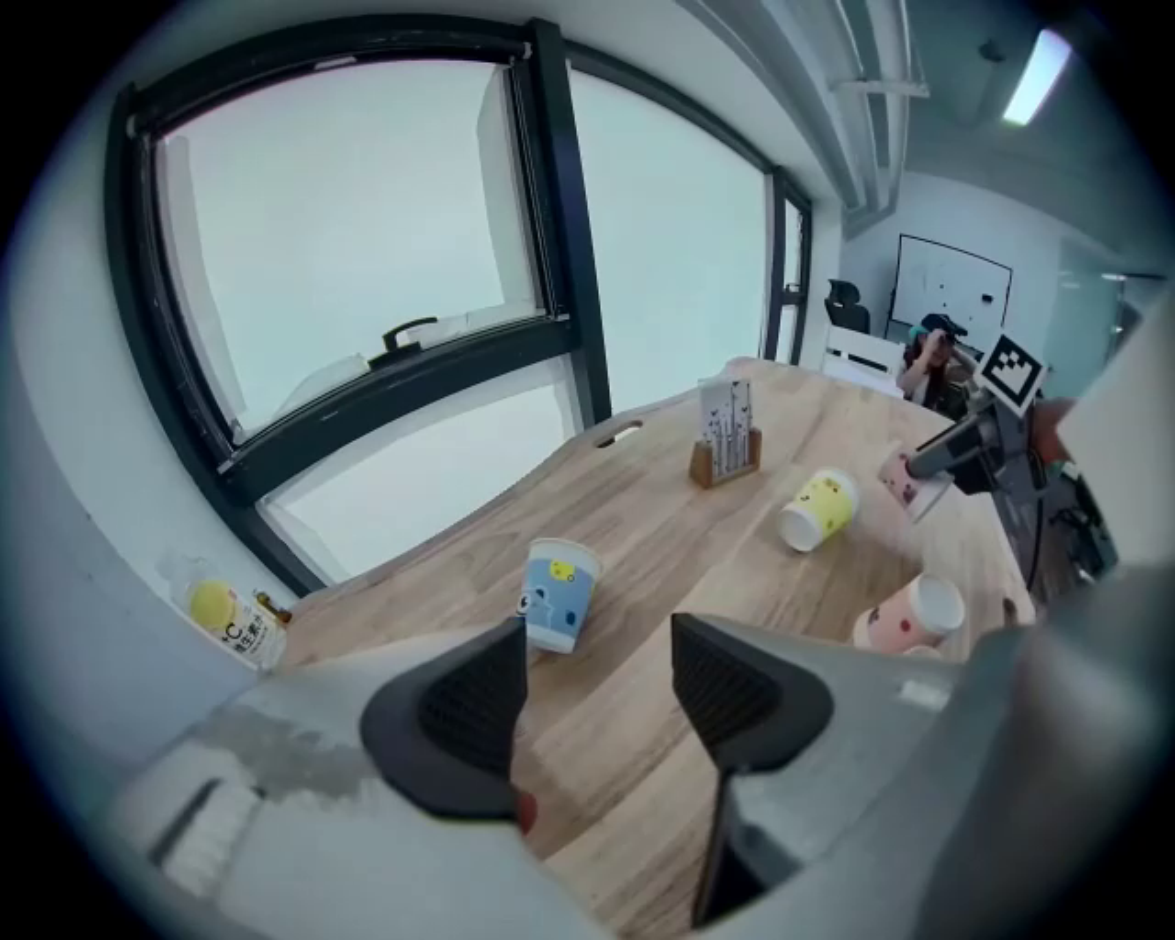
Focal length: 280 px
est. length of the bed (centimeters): Not found.
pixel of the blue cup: x=557, y=593
